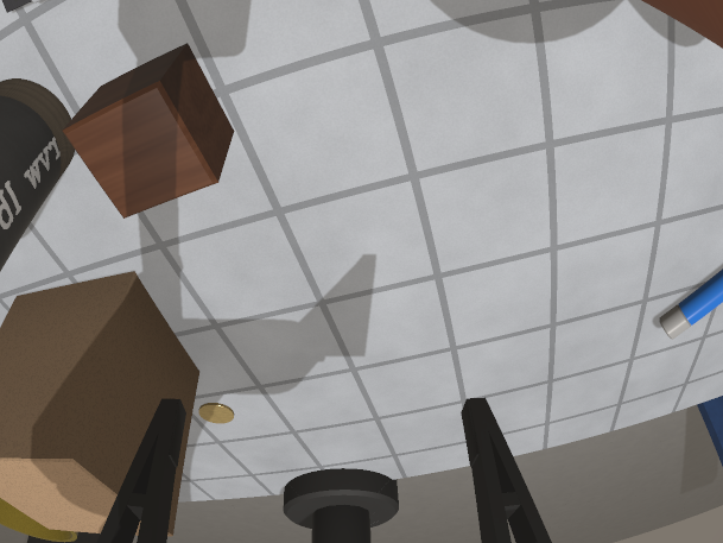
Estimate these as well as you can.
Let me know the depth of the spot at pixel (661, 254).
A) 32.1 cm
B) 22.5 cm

B

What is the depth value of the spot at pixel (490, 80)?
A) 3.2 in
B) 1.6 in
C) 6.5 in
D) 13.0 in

C

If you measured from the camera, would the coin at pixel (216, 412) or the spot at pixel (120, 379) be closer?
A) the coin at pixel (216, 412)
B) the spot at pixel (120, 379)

B

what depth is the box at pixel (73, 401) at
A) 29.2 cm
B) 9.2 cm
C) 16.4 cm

C

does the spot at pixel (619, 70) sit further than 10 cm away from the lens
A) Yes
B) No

A

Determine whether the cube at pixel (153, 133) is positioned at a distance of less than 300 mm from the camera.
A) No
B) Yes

B

